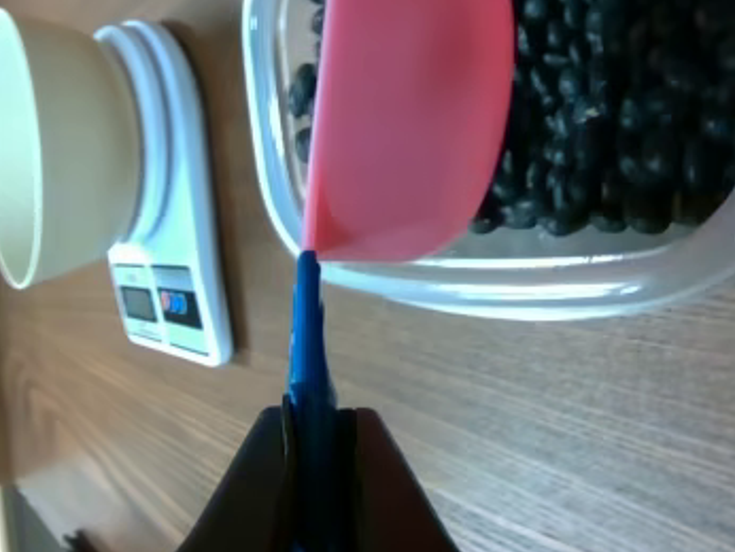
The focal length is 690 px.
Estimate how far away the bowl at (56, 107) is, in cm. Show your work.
True size ≈ 13.9 cm
Opposite edges: (51, 25), (65, 273)
Apparent size = sqrt((65 - 51)^2 + (273 - 25)^2) = 248 px
Distance from the camera = focal length * true size / apparent size = 690 * 13.9 / 248 = 38.7 cm
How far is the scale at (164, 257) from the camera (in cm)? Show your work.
True size ≈ 21.6 cm
Opposite edges: (134, 21), (176, 356)
Apparent size = sqrt((176 - 134)^2 + (356 - 21)^2) = 338 px
Distance from the camera = focal length * true size / apparent size = 690 * 21.6 / 338 = 44.1 cm
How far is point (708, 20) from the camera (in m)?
0.132
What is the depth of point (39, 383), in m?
0.884
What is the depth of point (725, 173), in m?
0.132
